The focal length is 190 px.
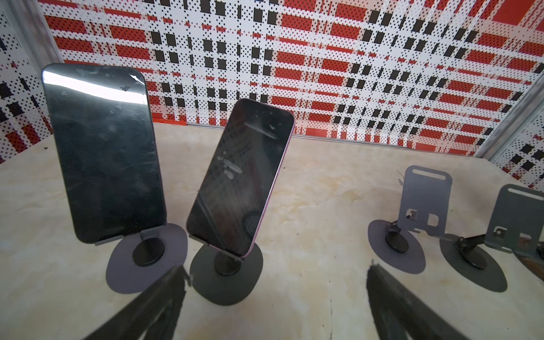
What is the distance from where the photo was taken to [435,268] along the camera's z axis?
0.275 m

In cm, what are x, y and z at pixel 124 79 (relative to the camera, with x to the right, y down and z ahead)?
(-13.9, -7.6, 17.5)

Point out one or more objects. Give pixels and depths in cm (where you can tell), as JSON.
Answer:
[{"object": "dark grey metal stand", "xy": [515, 214]}, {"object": "lilac-grey metal stand", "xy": [424, 200], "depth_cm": 25.4}, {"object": "purple-edged phone", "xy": [241, 179], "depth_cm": 19.5}, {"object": "black phone", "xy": [102, 153], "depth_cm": 17.3}]

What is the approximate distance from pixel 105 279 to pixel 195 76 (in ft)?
1.395

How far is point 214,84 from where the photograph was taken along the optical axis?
0.494 metres

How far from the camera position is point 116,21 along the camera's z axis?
40.2 centimetres

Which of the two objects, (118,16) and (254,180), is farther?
(118,16)

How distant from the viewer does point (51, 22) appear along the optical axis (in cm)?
39.3

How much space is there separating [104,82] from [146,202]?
0.351 ft

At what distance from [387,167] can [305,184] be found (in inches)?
9.08

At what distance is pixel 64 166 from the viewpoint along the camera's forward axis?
0.163m

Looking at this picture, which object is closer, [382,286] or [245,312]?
[382,286]

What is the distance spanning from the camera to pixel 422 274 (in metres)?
0.264

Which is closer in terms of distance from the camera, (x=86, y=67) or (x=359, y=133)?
(x=86, y=67)

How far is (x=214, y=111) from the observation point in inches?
21.07

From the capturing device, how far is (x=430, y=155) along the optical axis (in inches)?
21.68

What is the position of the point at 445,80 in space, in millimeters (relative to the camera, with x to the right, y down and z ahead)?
(455, -222, 515)

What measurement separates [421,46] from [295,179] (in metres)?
0.443
